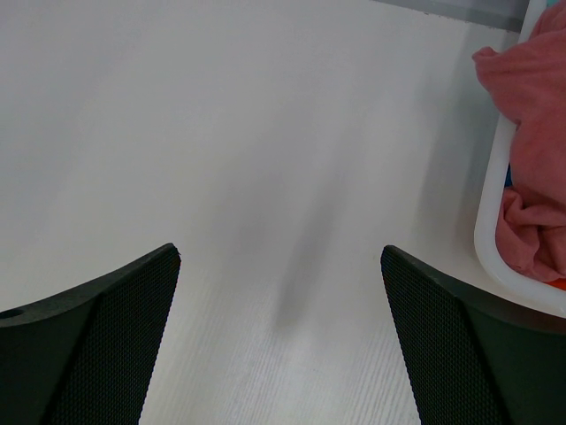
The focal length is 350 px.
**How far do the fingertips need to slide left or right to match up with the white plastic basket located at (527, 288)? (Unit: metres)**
0.166 metres right

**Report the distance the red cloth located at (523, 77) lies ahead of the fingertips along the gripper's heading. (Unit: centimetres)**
14.3 centimetres

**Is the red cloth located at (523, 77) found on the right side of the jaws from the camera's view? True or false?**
true

